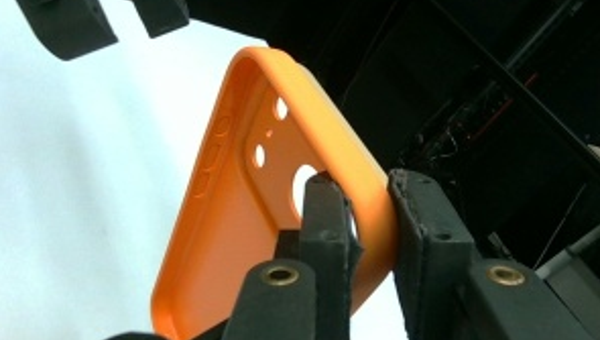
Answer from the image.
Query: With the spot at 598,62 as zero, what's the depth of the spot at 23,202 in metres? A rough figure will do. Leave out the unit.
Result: -1.2
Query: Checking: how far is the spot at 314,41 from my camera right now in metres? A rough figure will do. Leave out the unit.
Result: 1.6
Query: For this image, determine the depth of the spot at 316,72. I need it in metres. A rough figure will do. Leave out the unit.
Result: 1.6
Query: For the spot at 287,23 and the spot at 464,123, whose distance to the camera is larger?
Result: spot at 464,123
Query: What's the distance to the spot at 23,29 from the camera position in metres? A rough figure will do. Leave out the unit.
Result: 0.4
